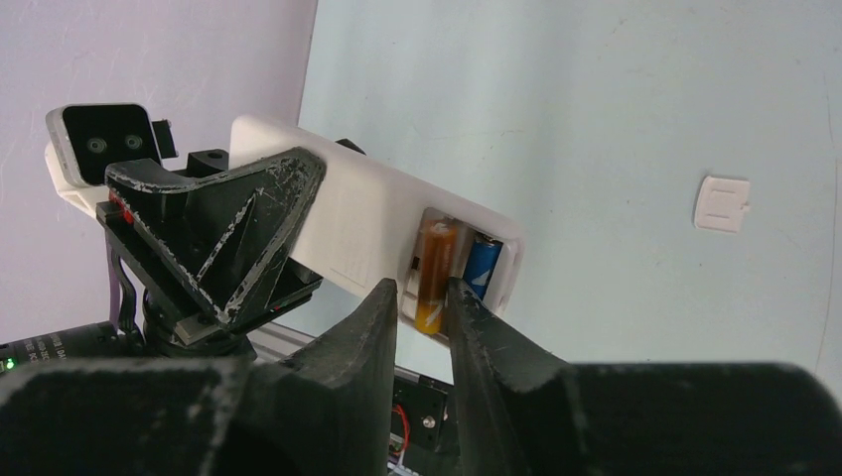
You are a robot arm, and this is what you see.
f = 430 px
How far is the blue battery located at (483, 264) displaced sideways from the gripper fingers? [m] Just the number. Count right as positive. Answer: +0.020
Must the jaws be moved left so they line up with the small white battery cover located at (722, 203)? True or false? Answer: false
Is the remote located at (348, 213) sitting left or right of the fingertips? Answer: left
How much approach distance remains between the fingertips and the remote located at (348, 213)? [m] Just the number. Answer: 0.027
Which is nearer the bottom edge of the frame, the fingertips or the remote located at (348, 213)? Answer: the fingertips
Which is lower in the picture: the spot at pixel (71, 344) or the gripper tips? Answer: the spot at pixel (71, 344)
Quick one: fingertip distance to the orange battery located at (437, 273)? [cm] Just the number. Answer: 1.0
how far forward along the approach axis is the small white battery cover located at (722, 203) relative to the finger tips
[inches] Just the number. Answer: 7.5
